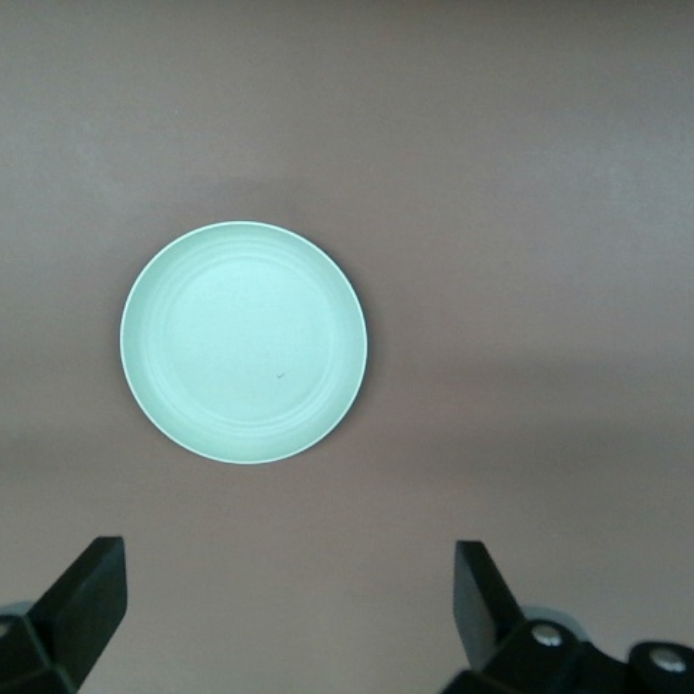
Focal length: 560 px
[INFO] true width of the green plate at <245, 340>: 23 centimetres
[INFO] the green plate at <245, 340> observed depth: 53 centimetres
